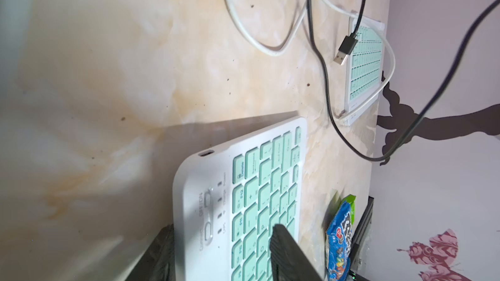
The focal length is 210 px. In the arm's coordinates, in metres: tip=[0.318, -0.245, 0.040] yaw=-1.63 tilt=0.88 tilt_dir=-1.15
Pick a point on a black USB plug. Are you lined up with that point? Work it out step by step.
Black USB plug: pixel (347, 45)
Where the gripper would land if lowered vertically: (209, 230)
Gap right in the image ≈ 0.216 m
Gap up in the image ≈ 0.114 m
Image right, in the arm's axes = (cos(yaw), sin(yaw)) = (cos(-1.63), sin(-1.63)) = (-0.059, -0.998)
Image up, in the arm's axes = (-sin(yaw), cos(yaw)) = (0.998, -0.059)
Move = gap right × image right + gap up × image up = 0.216 × (-0.059, -0.998) + 0.114 × (0.998, -0.059) = (0.101, -0.222) m
Goal = tip + move = (0.318, -0.245) + (0.101, -0.222) = (0.419, -0.467) m
Length of the move = √(0.101² + (-0.222)²) = 0.244 m
Lined up (within 0.02 m)? 0.244 ≥ 0.02, so no
